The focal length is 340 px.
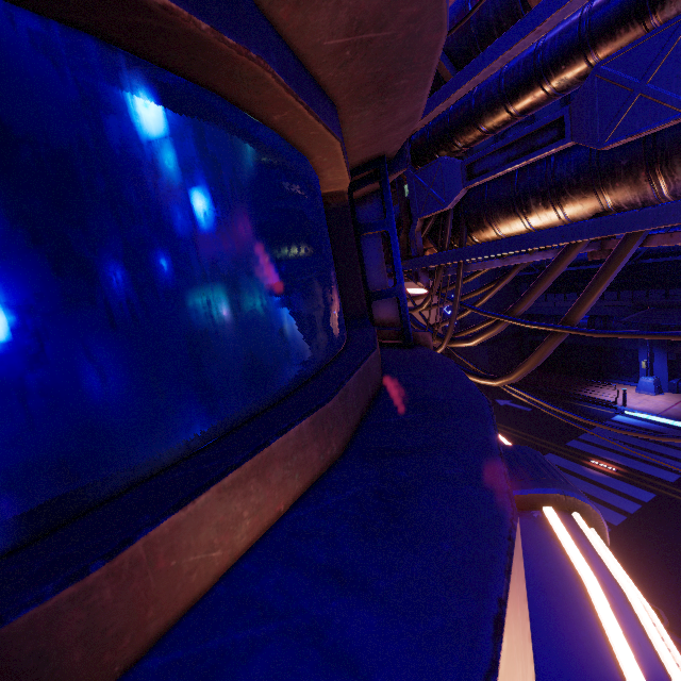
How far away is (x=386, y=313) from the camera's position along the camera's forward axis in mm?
3688

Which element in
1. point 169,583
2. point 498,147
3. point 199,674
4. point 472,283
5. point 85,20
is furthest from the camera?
point 472,283

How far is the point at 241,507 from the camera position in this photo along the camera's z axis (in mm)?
811

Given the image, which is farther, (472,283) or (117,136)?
(472,283)

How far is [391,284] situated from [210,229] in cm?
626

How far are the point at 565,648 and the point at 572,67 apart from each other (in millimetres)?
5052

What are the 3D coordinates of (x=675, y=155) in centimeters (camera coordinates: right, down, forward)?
(309, -170, 314)

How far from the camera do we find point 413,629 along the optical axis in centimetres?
67

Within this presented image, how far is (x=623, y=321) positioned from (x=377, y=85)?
2387cm

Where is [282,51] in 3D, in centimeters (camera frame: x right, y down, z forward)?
(-19, -93, 110)

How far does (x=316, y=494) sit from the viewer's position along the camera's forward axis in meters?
1.00

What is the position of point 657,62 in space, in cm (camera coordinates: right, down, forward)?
(257, -226, 276)

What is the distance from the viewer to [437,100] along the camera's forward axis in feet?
15.6

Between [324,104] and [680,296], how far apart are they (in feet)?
90.9

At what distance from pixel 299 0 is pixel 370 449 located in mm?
1439

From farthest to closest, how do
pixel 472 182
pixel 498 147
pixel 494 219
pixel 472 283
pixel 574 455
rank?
1. pixel 472 283
2. pixel 574 455
3. pixel 494 219
4. pixel 472 182
5. pixel 498 147

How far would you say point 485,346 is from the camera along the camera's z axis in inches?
1145

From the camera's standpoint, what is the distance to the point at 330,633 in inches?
26.0

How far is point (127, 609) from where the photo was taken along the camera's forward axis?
0.59 m

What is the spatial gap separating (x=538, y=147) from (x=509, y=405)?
2395cm

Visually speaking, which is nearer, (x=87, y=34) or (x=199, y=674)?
(x=199, y=674)

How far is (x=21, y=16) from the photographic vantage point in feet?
2.21

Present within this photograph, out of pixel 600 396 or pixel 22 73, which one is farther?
pixel 600 396
